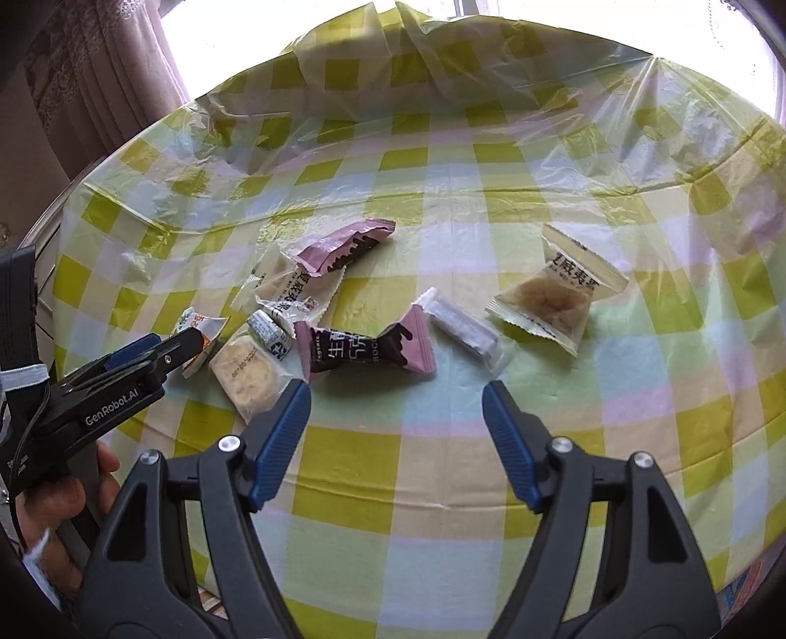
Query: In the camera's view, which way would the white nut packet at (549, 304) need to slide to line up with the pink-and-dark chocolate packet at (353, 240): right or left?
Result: left
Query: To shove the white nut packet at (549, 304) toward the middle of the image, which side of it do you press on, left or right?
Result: right
